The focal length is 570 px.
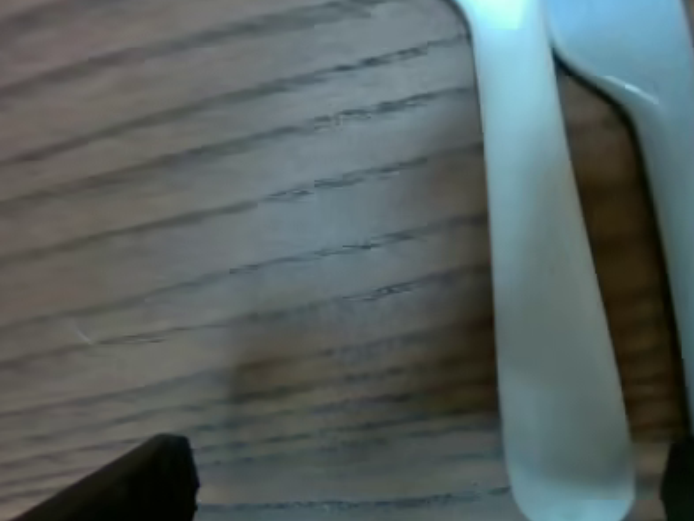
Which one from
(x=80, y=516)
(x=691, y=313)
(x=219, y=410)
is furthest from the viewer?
(x=219, y=410)

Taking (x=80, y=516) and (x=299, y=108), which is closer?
(x=80, y=516)

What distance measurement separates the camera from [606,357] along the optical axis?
100 millimetres

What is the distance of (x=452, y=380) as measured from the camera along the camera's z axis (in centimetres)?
10.7

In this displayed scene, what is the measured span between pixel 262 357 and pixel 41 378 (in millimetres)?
45

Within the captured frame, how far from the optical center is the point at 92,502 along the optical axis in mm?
74

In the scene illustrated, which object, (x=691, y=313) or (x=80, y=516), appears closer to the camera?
(x=80, y=516)

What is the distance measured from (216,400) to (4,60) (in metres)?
0.074

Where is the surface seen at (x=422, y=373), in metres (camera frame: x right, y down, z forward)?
(0.014, 0.021, 0.107)

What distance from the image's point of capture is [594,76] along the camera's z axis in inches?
3.61

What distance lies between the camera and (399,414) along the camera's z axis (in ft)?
0.359

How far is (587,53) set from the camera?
3.59 inches

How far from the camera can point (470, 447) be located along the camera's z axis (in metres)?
0.108

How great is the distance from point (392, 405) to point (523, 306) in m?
0.031

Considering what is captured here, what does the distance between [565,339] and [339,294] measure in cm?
4.2

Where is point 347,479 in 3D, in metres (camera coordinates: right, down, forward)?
(0.000, 0.043, 0.114)

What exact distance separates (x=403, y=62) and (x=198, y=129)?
39 millimetres

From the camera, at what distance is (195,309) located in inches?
4.47

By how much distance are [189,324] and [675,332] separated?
0.091m

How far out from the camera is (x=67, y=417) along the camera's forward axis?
12.2cm

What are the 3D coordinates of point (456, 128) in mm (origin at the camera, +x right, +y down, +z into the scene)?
(19, -23, 99)

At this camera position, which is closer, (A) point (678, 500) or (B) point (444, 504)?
(A) point (678, 500)

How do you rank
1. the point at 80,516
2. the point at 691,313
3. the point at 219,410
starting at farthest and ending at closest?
the point at 219,410 > the point at 691,313 > the point at 80,516
